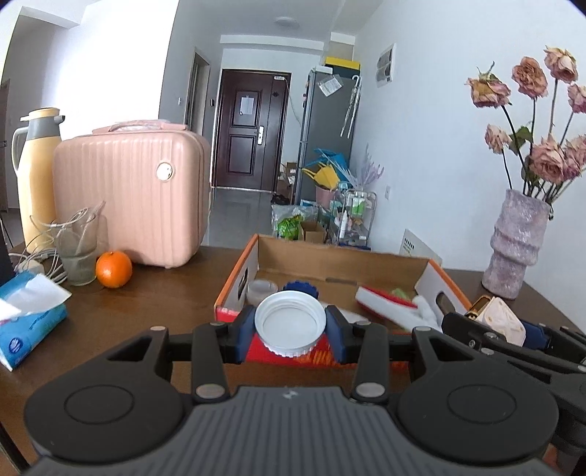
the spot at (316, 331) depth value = 13.5 cm
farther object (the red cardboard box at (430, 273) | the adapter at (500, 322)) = the red cardboard box
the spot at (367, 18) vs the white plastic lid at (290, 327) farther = the spot at (367, 18)
